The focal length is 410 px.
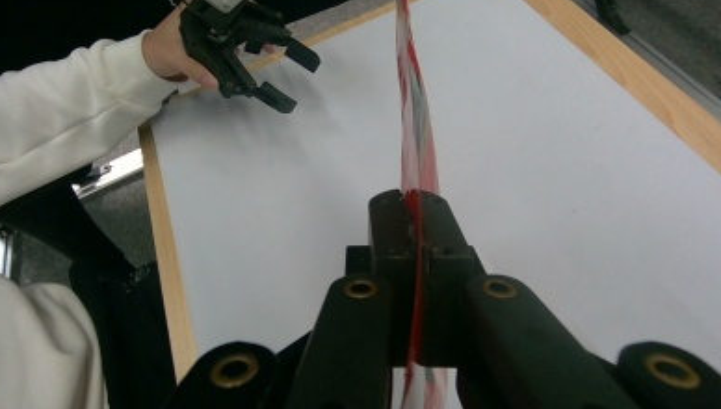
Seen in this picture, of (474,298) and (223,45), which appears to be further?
(223,45)

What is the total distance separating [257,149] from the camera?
0.471 m

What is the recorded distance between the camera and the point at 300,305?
37.8 centimetres

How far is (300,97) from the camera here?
19.51 inches

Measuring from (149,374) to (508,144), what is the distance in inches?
18.97

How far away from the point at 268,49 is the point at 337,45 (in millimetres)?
107

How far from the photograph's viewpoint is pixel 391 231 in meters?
0.092

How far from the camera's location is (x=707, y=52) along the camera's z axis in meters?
1.154

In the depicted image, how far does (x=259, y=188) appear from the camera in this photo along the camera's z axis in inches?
17.55

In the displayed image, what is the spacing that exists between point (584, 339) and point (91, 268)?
60.2 cm

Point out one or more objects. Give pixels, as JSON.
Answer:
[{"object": "bag", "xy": [415, 136]}]

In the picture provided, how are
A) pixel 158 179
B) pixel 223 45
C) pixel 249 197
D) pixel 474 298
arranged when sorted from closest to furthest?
pixel 474 298, pixel 223 45, pixel 249 197, pixel 158 179

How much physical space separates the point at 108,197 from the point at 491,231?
1362 millimetres

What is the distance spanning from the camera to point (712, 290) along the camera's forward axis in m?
0.319

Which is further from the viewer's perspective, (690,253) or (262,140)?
(262,140)

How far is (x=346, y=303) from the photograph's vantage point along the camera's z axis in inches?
2.70

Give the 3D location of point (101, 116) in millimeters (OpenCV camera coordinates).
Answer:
(-299, -102, 470)

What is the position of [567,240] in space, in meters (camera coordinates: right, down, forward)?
(0.187, 0.033, 0.358)
